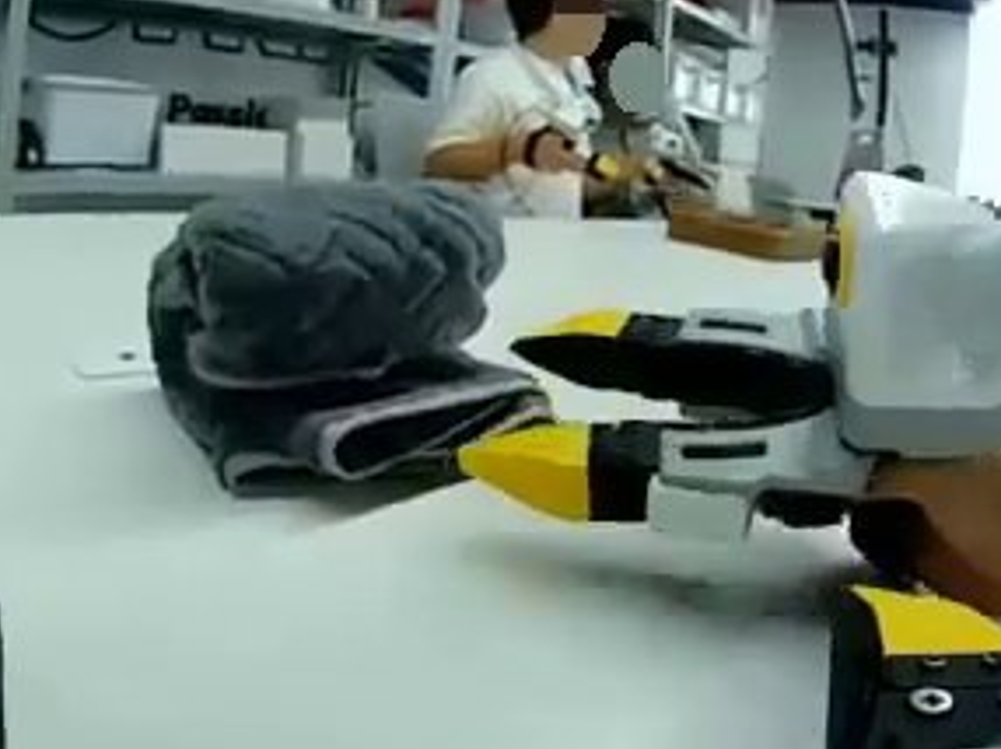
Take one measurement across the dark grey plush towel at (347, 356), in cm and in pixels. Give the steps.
True span ≈ 10.5 cm
Edge pixels: (335, 186), (356, 476)
Apparent span = sqrt((356 - 335)^2 + (476 - 186)^2) = 291 px
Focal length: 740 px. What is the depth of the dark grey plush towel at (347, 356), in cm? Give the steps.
Depth = focal length * true span / apparent span = 740 * 10.5 / 291 = 26.7 cm
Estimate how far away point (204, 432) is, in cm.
27.0
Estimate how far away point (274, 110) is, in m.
2.906
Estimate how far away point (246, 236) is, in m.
0.247
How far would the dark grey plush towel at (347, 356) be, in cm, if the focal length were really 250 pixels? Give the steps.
Depth = focal length * true span / apparent span = 250 * 10.5 / 291 = 9.0 cm
